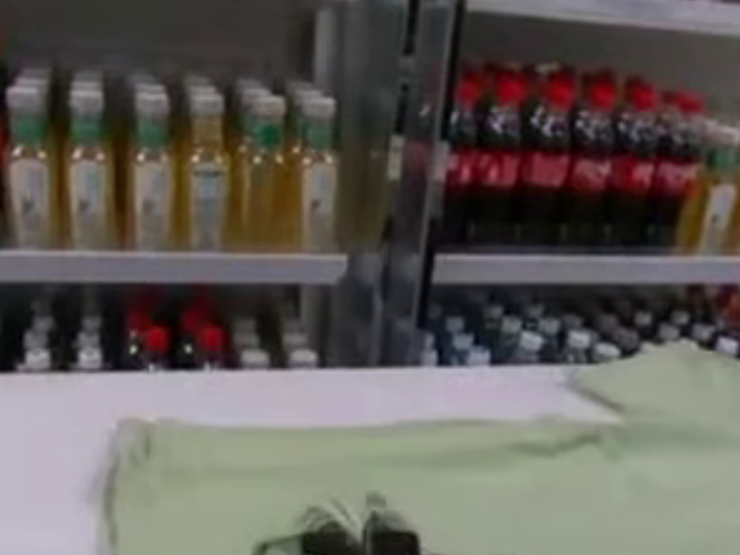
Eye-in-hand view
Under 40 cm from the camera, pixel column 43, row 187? no
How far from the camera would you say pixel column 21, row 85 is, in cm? The camera is 99.4 cm from pixel column 21, row 85.
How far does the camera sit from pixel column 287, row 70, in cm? Around 136.1 cm.
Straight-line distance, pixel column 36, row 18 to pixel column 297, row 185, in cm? I'd say 49.6 cm.
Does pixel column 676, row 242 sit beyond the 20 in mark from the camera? yes
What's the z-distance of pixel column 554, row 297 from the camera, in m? 1.462 m from the camera.
